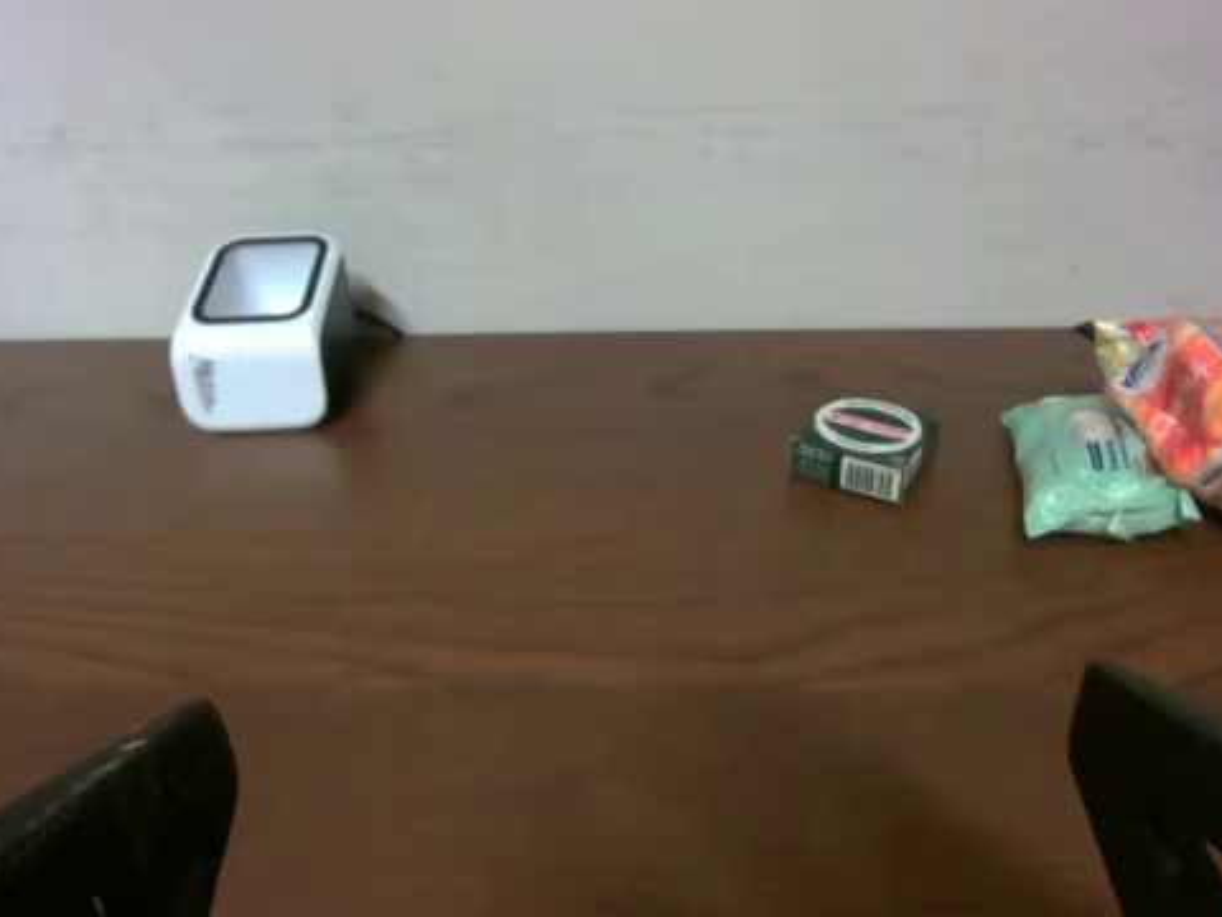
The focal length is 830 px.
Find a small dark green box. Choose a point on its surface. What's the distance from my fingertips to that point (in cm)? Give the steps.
Where the fingertips would meet: pixel (627, 758), depth ≈ 9.5 cm
Small dark green box: pixel (864, 447), depth ≈ 42.8 cm
Ahead = object depth - fingertip depth = 42.8 - 9.5 = 33.3 cm
Right of the fingertips ≈ 12.2 cm
Down from the fingertips ≈ -3.9 cm
Distance = √(ahead² + right² + down²) = √(33.3² + 12.2² + (-3.9)²) = 35.7 cm
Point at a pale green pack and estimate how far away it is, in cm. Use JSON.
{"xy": [1101, 469], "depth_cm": 38.7}
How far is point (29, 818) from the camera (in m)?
0.069
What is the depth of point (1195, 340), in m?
0.378
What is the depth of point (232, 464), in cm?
47.6
